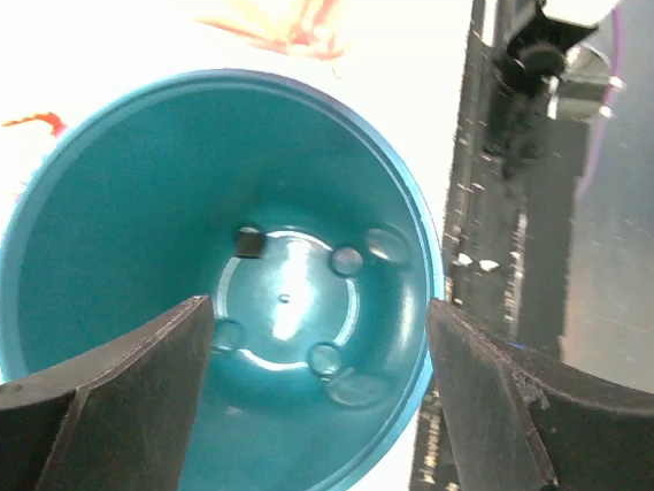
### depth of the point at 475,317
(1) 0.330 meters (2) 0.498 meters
(2)

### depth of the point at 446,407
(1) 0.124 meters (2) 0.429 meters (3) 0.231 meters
(1)

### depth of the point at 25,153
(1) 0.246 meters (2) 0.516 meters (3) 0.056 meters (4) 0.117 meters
(2)

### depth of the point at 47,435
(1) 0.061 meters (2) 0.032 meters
(1)

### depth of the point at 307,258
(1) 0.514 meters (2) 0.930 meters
(1)

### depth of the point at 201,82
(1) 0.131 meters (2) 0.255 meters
(2)

